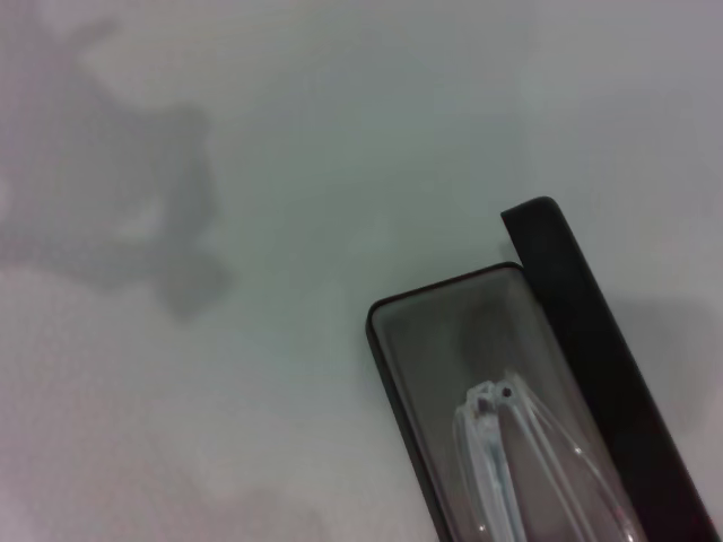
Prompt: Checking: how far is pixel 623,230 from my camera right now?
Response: approximately 0.291m

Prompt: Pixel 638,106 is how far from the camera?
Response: approximately 0.316m

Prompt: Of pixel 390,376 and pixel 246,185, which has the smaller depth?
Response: pixel 390,376

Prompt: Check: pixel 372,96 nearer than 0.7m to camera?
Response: yep

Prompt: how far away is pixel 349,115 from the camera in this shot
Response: approximately 0.297m

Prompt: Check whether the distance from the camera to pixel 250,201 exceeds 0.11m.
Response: yep

